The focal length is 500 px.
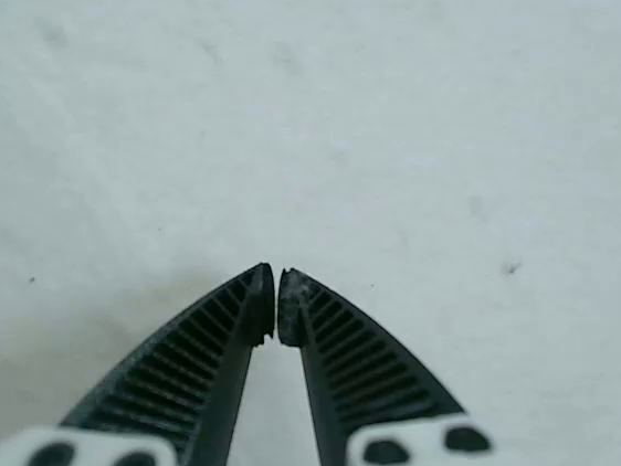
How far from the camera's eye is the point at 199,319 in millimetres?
112

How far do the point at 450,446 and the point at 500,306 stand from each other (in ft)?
0.362

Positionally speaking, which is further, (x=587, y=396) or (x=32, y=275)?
(x=587, y=396)

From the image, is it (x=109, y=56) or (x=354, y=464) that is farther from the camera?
(x=109, y=56)

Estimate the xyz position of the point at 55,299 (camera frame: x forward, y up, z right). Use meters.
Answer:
(0.138, -0.019, -0.071)

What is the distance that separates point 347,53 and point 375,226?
5.8 centimetres

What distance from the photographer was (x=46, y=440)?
7.8cm

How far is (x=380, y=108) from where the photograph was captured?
16.8 centimetres

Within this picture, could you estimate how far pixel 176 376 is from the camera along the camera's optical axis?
97 mm

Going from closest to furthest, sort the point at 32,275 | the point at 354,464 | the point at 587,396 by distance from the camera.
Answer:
1. the point at 354,464
2. the point at 32,275
3. the point at 587,396

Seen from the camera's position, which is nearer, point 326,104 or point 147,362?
point 147,362

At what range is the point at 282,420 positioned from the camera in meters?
0.155

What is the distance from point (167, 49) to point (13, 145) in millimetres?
52

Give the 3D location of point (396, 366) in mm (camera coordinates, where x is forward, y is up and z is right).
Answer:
(99, -26, 17)

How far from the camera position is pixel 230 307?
0.386ft

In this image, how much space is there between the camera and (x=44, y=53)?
141 mm

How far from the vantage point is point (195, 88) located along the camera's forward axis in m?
0.151

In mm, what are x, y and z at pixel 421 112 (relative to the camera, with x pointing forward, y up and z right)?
(173, 42, 38)

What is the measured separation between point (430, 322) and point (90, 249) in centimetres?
11.1

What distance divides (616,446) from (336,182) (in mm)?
144

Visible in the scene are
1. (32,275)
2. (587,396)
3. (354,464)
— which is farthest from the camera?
(587,396)

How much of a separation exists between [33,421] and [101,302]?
0.036 meters

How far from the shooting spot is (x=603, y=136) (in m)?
0.196
